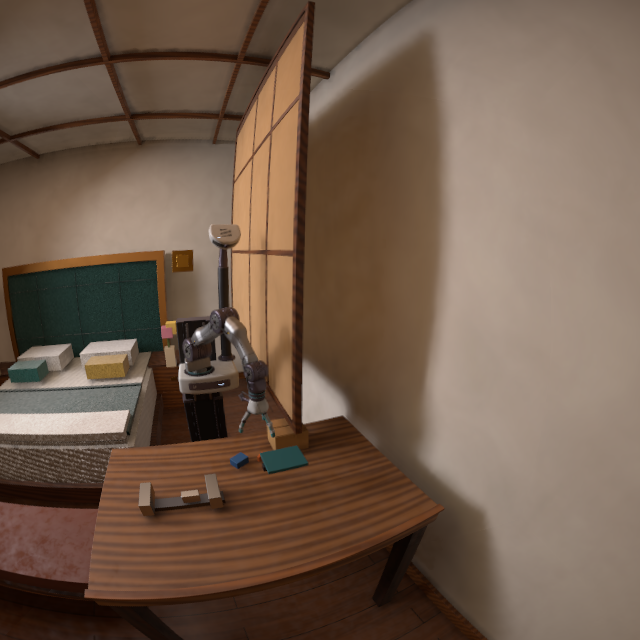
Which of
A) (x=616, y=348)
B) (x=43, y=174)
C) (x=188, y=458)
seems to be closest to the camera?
(x=616, y=348)

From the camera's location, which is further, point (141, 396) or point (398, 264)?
point (141, 396)

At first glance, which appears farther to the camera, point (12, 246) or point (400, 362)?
point (12, 246)

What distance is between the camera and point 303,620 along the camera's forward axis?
895 millimetres

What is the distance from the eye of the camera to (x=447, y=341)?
1.02 m

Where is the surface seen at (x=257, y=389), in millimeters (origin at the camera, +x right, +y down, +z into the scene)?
(-208, 231, 946)

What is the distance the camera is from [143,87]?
4.866ft

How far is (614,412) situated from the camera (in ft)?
1.48

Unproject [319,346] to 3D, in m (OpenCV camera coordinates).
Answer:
(-0.004, 0.190, 2.104)

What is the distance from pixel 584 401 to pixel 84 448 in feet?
7.83

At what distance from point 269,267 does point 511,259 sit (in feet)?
3.10

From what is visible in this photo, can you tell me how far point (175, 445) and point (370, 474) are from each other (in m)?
0.80

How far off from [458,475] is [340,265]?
1.29 metres

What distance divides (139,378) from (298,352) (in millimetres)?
2086

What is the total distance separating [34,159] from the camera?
1.93 metres

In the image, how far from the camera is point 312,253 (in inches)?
82.68

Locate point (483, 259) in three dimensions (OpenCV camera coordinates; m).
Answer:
(0.533, -0.197, 0.846)

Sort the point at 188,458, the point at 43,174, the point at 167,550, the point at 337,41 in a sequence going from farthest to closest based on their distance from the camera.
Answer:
the point at 43,174, the point at 337,41, the point at 188,458, the point at 167,550

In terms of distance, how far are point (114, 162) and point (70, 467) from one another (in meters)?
3.09

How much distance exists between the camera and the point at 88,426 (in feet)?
4.57

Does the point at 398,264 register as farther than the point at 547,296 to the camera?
Yes

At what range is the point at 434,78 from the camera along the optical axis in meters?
0.85

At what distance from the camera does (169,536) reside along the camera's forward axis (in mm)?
625
